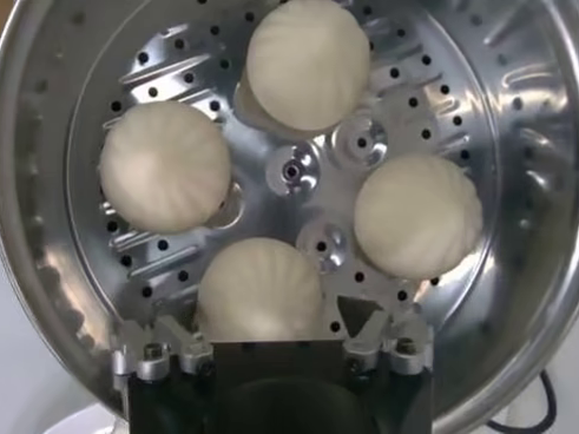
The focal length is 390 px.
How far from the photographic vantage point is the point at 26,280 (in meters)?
0.161

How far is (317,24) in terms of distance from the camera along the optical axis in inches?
8.51

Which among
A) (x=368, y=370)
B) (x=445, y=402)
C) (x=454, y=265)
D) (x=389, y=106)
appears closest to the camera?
(x=368, y=370)

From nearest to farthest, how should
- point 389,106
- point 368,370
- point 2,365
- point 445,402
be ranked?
1. point 368,370
2. point 445,402
3. point 389,106
4. point 2,365

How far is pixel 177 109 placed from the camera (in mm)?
212

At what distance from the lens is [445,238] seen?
0.221 meters

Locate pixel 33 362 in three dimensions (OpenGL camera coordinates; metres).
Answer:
(-0.251, -0.143, -0.356)

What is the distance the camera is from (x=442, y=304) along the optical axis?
0.268 meters

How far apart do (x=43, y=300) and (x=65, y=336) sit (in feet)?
0.063

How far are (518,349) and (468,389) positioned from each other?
1.24 inches

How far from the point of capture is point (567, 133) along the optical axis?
212 millimetres

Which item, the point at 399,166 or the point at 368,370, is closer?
the point at 368,370

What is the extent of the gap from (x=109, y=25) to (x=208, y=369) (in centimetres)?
20.7

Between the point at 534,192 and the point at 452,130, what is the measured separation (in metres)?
0.067

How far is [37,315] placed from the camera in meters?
0.158

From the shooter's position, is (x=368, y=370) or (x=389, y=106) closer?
(x=368, y=370)

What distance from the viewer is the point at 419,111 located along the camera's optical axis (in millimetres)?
275

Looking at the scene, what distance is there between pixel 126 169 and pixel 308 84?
110 mm

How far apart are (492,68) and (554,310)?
15.2 cm

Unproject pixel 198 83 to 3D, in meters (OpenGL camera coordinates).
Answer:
(-0.060, 0.088, -0.253)

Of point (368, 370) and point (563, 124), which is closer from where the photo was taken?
point (368, 370)

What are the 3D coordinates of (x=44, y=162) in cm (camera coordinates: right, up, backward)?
(-13.3, 3.0, -19.9)

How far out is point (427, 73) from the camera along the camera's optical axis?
0.911 feet
